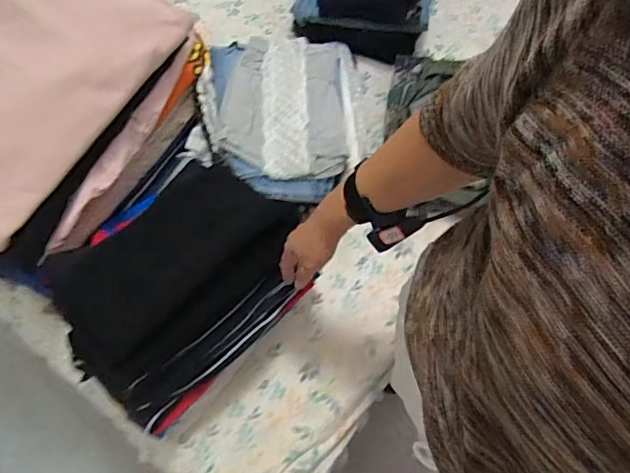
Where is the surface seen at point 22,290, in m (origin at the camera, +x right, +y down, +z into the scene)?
(-0.542, 0.100, 0.884)

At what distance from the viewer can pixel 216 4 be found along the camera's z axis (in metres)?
1.184

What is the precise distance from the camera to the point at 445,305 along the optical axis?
387 mm

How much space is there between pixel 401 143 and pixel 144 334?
413 mm

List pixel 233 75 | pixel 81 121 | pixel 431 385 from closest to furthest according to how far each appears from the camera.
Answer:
pixel 431 385 < pixel 81 121 < pixel 233 75

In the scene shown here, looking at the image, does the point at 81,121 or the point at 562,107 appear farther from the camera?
the point at 81,121

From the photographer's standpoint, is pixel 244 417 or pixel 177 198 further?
pixel 244 417

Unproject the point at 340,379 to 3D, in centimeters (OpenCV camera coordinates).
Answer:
(4.4, 25.0, 85.8)

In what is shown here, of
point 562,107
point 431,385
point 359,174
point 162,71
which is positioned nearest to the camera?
point 562,107

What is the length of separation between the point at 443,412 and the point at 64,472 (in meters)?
1.339

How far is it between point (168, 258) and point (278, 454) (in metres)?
0.385

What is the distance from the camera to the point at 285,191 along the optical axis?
0.894 m

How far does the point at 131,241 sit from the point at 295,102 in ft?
1.442

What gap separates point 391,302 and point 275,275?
268 mm

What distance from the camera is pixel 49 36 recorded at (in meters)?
0.740

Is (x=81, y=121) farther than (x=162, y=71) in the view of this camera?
No

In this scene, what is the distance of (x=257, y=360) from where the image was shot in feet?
2.815

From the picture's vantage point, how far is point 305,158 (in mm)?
886

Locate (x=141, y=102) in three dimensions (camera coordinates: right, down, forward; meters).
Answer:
(-0.289, -0.221, 0.813)

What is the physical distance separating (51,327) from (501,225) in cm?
87.6

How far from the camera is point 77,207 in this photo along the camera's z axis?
2.491 ft

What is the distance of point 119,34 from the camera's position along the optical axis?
767mm

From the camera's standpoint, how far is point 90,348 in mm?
658
